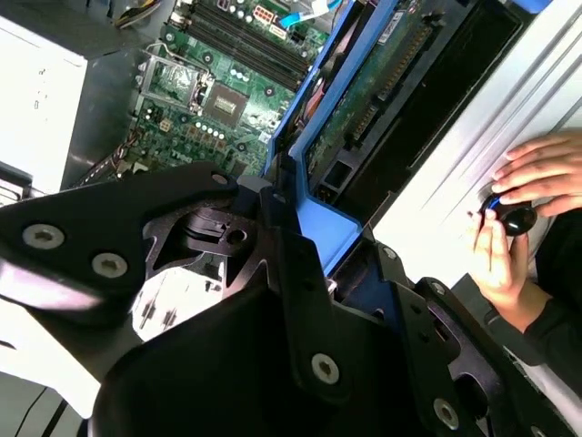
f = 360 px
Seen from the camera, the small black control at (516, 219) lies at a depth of 45 cm.
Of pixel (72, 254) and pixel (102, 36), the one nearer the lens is pixel (72, 254).
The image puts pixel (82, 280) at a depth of 6 cm.
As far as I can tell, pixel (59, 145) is 29 cm from the camera.
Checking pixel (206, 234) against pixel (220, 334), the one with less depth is pixel (220, 334).
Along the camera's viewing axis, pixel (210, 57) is 39 cm out.
